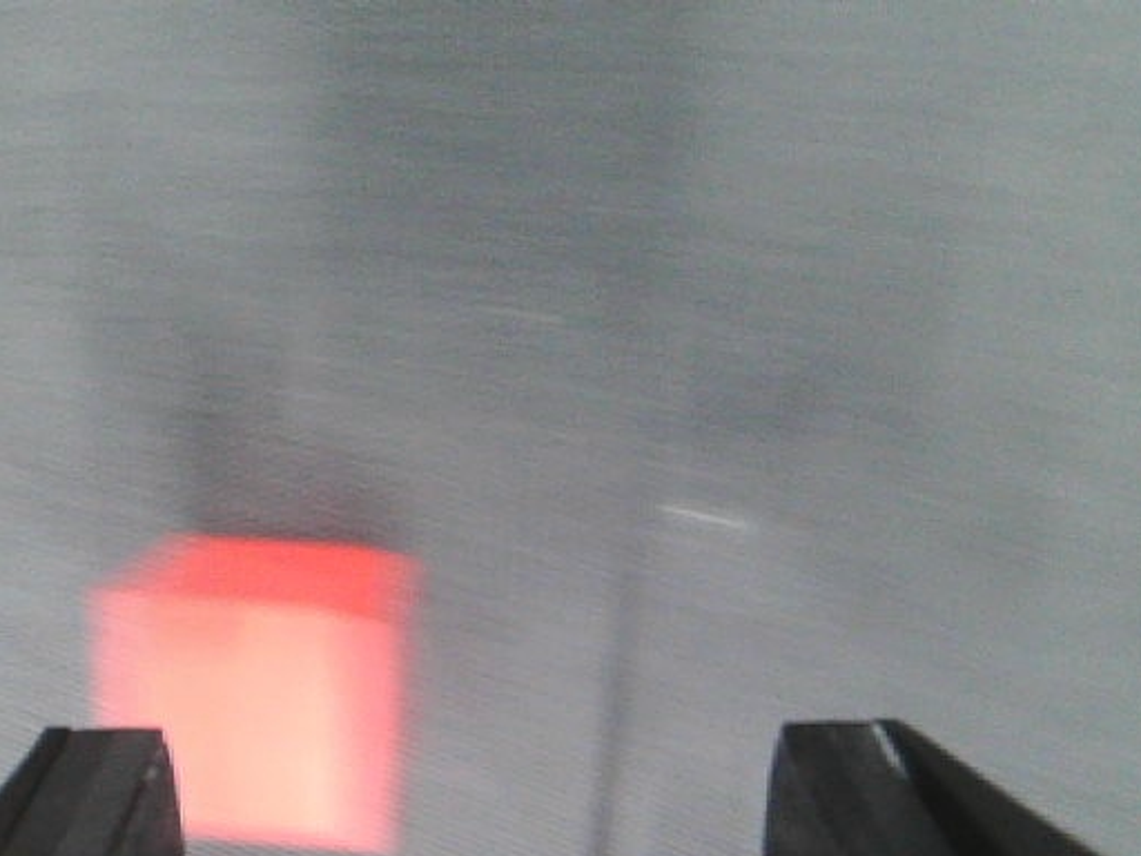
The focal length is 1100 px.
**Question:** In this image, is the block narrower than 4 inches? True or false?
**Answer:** true

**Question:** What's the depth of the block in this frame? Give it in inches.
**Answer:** 5.7

